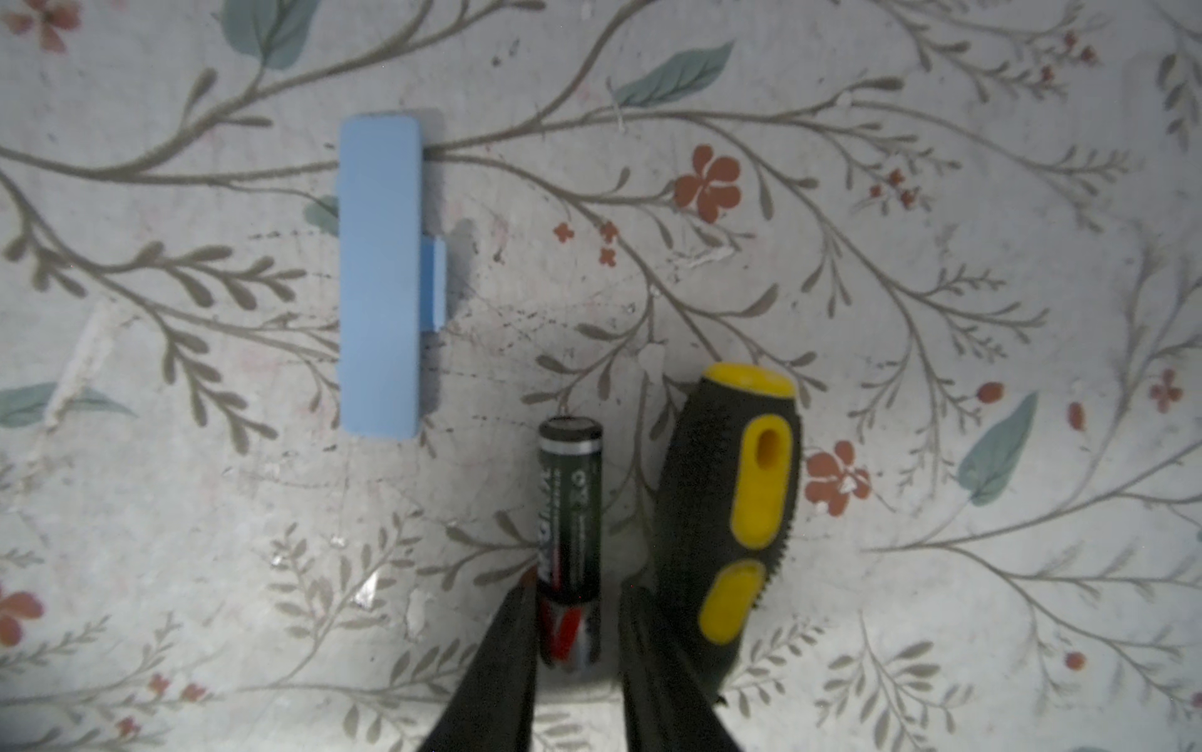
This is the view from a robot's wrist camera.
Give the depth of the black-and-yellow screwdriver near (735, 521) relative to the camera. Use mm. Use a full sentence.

The camera sees the black-and-yellow screwdriver near (735, 521) at a depth of 78 mm.

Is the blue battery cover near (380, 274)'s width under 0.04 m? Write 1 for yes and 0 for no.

1

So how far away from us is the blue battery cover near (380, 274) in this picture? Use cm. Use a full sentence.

The blue battery cover near (380, 274) has a depth from the camera of 8.3 cm.

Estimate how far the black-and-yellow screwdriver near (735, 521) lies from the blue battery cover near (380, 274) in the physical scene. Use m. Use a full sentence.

The straight-line distance between the blue battery cover near (380, 274) and the black-and-yellow screwdriver near (735, 521) is 0.081 m.

